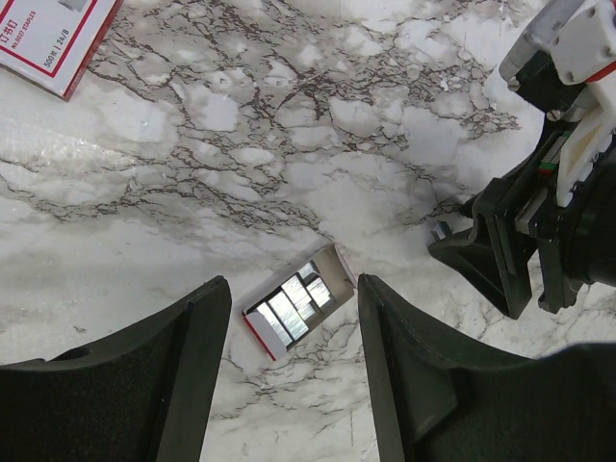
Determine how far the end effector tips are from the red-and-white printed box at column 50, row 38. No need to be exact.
157 mm.
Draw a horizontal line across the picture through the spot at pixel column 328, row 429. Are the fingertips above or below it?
Above.
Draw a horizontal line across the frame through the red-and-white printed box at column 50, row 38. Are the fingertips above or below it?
Below.
